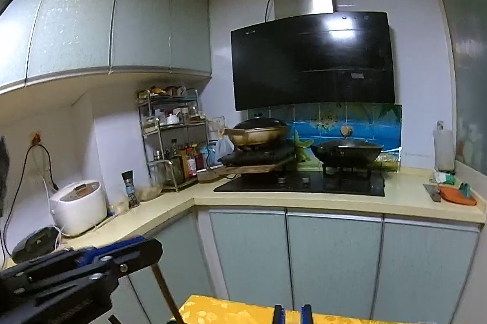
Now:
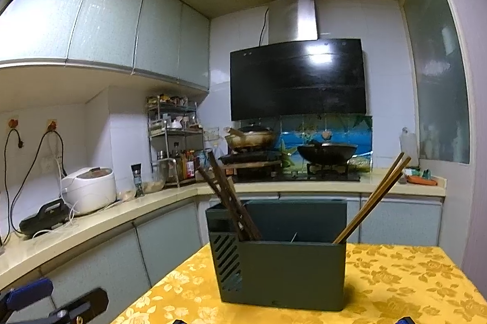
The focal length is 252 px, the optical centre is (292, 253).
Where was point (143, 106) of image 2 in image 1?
[133, 102]
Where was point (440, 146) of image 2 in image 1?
[483, 155]
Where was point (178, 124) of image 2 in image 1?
[175, 119]
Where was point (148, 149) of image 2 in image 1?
[143, 149]
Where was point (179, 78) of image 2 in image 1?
[171, 66]
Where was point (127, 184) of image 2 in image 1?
[119, 194]
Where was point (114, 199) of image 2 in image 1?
[105, 215]
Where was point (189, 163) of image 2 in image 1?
[190, 161]
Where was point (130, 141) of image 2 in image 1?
[120, 144]
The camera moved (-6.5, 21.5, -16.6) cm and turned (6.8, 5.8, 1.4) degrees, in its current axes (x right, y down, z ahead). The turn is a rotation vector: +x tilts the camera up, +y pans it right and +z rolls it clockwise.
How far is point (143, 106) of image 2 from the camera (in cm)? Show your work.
In image 1: (133, 102)
Lens distortion: too large to triangulate
Depth ≈ 111.3 cm
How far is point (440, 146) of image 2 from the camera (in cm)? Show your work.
In image 1: (483, 155)
Lens distortion: too large to triangulate
Depth ≈ 98.3 cm
